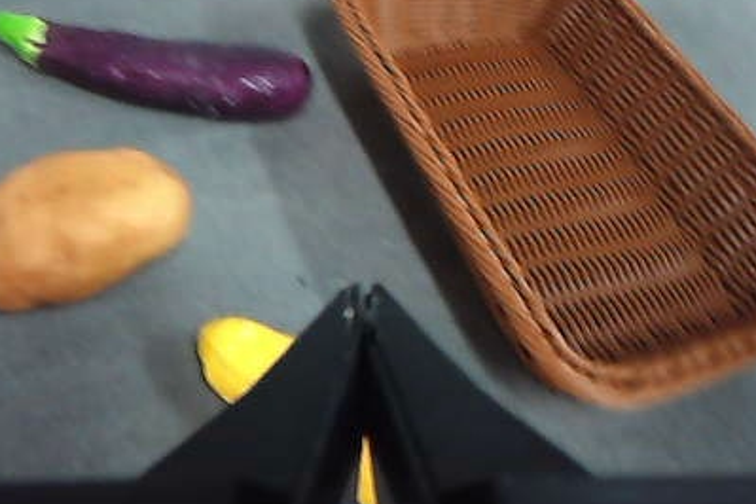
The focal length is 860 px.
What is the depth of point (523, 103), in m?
0.538
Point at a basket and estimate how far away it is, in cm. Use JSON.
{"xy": [648, 256], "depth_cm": 46.7}
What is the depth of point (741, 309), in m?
0.453
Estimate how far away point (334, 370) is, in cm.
10.1
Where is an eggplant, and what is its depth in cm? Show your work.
Pixel: (194, 76)
Opposite edges: (15, 51), (308, 92)
Size in the image = √((308 - 15)² + (92 - 51)²) = 296 px
Real size ≈ 15.6 cm
Distance from the camera = focal length × real size / size in the image = 860 × 15.6 / 296 = 45.3 cm
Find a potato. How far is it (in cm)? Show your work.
Pixel: (72, 222)
Opposite edges: (43, 158), (107, 286)
Size in the image = √((107 - 43)² + (286 - 158)²) = 143 px
Real size ≈ 6.1 cm
Distance from the camera = focal length × real size / size in the image = 860 × 6.1 / 143 = 36.7 cm
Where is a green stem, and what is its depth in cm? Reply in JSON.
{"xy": [21, 33], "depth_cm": 45.5}
